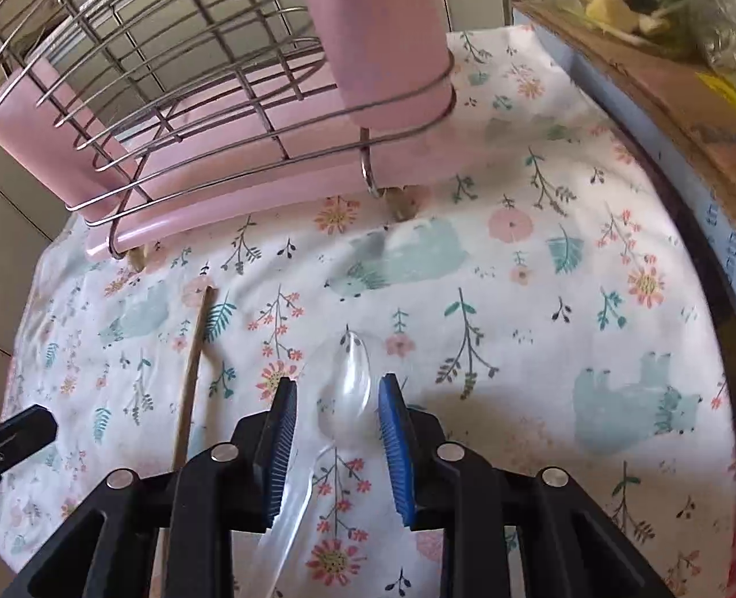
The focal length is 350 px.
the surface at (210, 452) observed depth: 7 centimeters
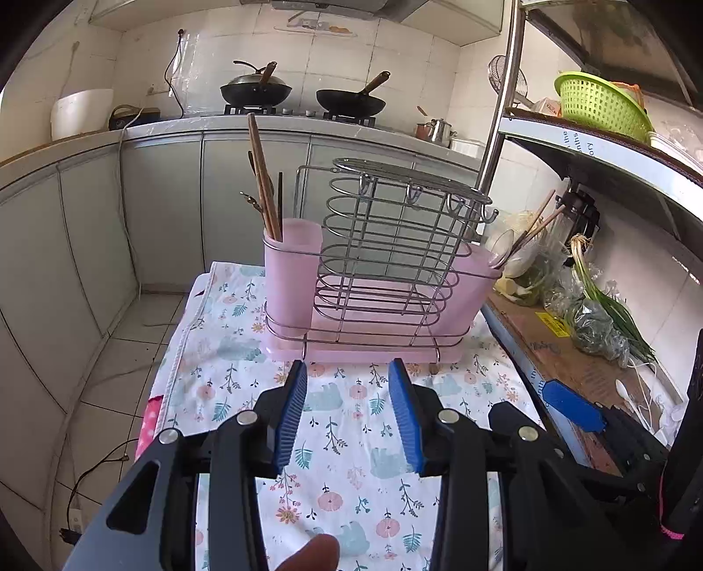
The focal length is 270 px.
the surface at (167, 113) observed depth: 100 centimeters
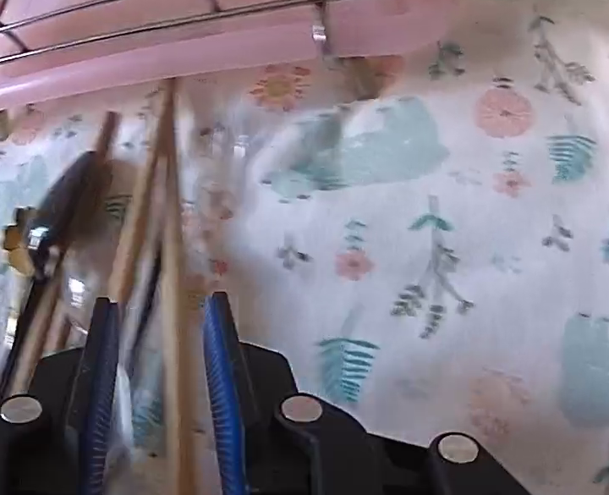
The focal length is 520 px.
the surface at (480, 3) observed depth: 20 centimeters
